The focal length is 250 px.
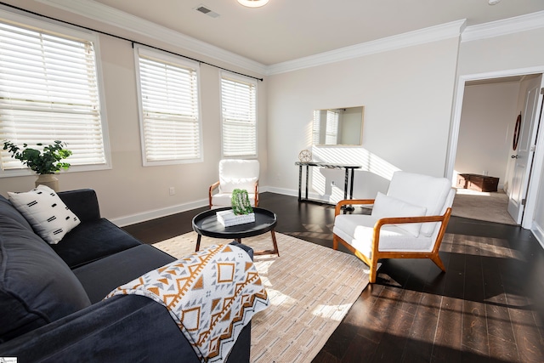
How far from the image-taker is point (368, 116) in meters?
4.30

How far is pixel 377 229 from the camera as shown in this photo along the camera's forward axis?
6.82ft

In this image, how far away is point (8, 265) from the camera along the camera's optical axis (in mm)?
683

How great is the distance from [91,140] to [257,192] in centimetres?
225

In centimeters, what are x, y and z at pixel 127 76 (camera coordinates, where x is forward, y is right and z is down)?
(335, -198, -144)

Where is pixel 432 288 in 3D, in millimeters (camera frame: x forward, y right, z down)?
(2064, 1349, 902)

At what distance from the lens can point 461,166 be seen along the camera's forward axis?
6746mm

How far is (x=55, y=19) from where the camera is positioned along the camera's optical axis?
8.95 ft

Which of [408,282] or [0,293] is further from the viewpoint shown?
[408,282]

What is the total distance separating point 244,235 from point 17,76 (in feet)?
9.64

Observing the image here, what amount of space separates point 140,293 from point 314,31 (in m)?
4.00

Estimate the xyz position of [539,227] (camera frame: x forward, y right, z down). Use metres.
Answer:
(3.13, 3.41, 0.59)

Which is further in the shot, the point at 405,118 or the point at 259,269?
the point at 405,118

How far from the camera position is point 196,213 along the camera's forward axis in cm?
405

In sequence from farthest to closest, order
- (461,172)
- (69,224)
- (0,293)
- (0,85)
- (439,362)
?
(461,172), (0,85), (69,224), (439,362), (0,293)

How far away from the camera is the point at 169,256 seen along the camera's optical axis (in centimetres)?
170

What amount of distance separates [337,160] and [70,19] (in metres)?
4.33

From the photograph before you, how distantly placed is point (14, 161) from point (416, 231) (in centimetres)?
416

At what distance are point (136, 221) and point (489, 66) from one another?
5581 mm

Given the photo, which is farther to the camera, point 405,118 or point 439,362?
point 405,118

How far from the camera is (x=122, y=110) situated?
335 cm

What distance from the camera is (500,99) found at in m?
6.09

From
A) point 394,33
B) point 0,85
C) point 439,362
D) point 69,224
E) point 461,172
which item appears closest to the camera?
point 439,362
